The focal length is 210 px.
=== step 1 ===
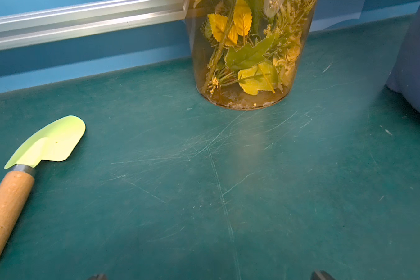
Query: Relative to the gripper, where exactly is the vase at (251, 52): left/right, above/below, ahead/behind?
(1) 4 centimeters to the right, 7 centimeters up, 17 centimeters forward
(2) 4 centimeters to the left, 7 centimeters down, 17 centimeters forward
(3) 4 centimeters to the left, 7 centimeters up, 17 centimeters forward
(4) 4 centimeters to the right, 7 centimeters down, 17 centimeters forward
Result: 1
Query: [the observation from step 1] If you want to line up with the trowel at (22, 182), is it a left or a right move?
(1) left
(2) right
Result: 1
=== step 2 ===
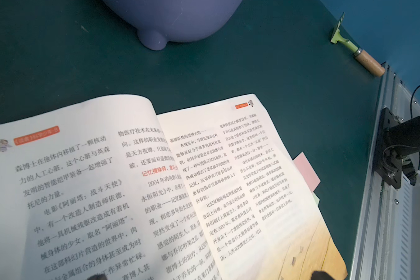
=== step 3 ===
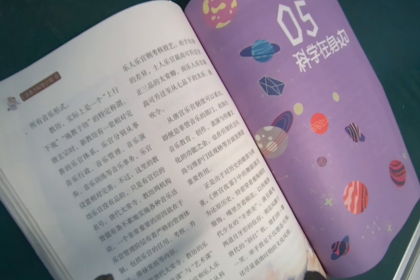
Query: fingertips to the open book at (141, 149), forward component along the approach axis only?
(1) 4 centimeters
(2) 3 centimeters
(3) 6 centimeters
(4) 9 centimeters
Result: 3
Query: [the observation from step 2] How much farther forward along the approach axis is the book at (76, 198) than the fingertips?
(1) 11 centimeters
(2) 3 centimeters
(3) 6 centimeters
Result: 3
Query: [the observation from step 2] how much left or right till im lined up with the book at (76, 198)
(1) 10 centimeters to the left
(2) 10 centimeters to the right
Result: 1
